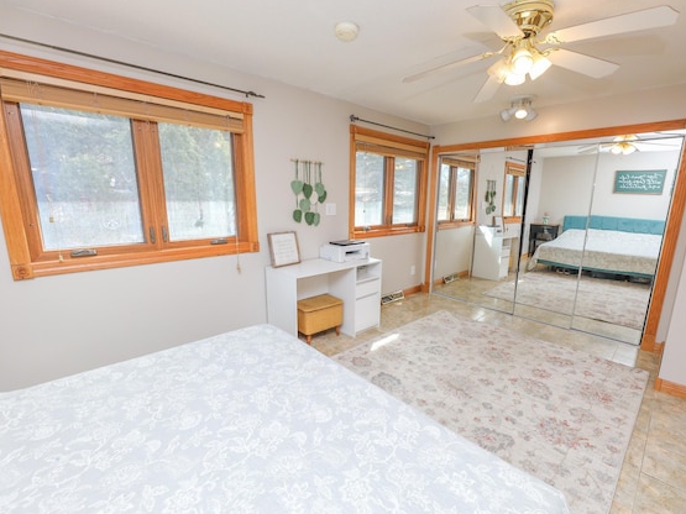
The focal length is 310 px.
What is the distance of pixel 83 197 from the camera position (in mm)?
2082

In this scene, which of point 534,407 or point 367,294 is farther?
point 367,294

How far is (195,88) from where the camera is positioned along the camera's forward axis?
233 centimetres

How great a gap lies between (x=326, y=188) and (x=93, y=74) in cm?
188

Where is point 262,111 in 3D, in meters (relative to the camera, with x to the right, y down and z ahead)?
(-0.66, -1.22, 2.67)

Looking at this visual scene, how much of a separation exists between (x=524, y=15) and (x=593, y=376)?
2552 mm

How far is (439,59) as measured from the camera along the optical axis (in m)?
2.24

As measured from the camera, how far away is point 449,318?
356 centimetres

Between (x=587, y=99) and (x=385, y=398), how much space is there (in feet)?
11.4

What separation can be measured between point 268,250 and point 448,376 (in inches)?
73.0

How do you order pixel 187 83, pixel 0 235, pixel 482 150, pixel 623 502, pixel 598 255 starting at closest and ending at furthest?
pixel 623 502, pixel 0 235, pixel 187 83, pixel 598 255, pixel 482 150

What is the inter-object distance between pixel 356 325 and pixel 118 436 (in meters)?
2.27

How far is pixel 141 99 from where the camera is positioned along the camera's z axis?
2.12m

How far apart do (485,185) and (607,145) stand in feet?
4.15

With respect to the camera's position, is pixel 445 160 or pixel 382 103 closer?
pixel 382 103

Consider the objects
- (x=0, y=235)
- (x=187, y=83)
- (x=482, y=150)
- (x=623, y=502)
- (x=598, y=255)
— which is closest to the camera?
(x=623, y=502)

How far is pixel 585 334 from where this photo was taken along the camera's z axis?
3.14m

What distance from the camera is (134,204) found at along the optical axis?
2.27 meters

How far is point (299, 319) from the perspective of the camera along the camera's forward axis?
9.77 ft

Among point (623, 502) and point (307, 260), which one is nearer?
point (623, 502)

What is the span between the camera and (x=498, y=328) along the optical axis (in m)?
3.30

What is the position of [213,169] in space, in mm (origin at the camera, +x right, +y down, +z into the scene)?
(-1034, -701, 2580)

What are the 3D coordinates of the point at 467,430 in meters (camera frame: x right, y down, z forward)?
(0.76, 1.04, 1.85)
